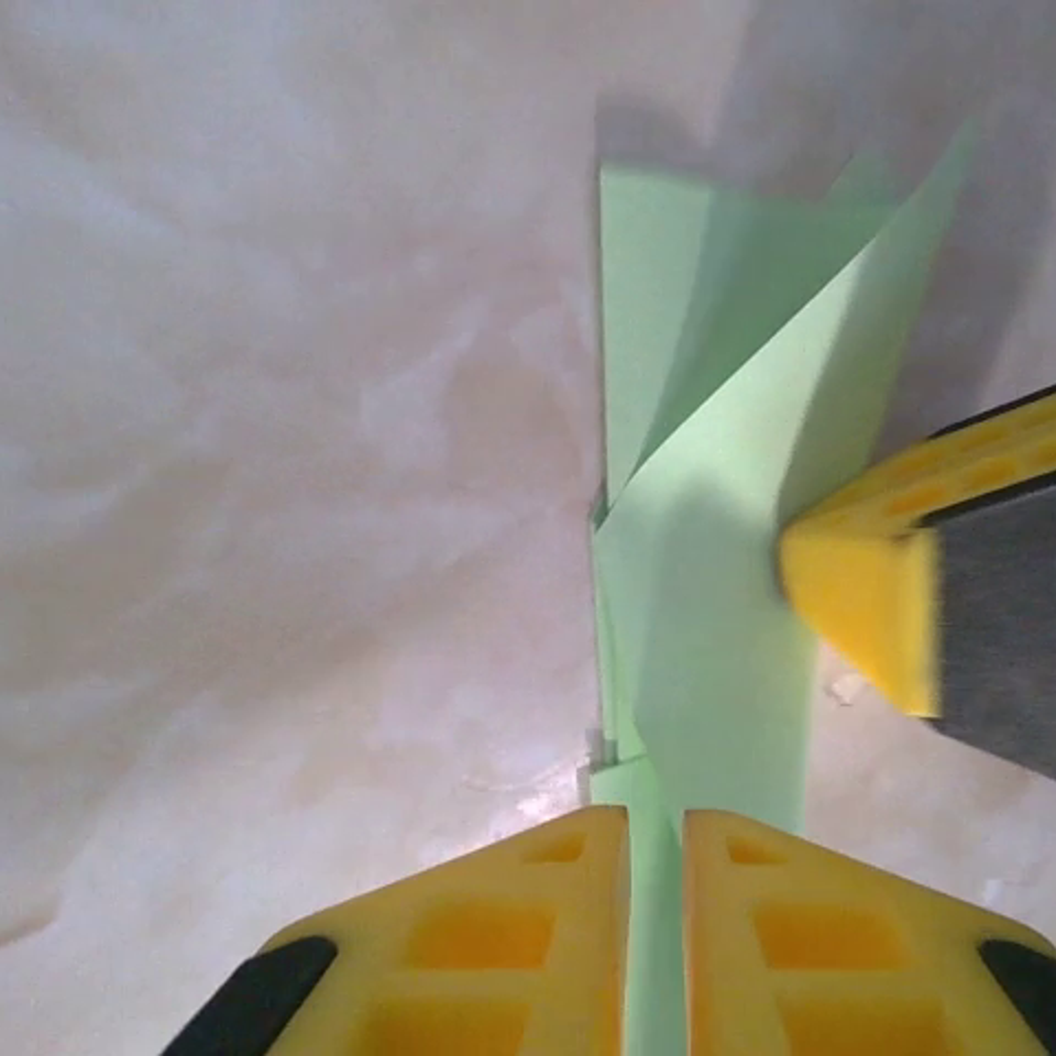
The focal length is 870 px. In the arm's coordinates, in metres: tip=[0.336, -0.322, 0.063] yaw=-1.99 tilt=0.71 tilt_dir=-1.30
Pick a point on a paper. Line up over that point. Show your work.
Paper: at (755, 313)
Going straight down, the gripper lands at: (482, 746)
Gap right in the picture: about 0.051 m
Gap up in the picture: about 0.072 m
Picture right, in the arm's axes = (cos(yaw), sin(yaw)) = (cos(-1.99), sin(-1.99)) = (-0.407, -0.913)
Picture up, in the arm's axes = (-sin(yaw), cos(yaw)) = (0.913, -0.407)
Move = gap right * picture right + gap up * picture up = 0.051 * (-0.407, -0.913) + 0.072 * (0.913, -0.407) = (0.045, -0.076) m
New position = tip + move = (0.336, -0.322) + (0.045, -0.076) = (0.381, -0.398) m
Length of the move = sqrt(0.045^2 + (-0.076)^2) = 0.088 m
Lined up already (within 0.02 m)? 0.088 >= 0.02, so no
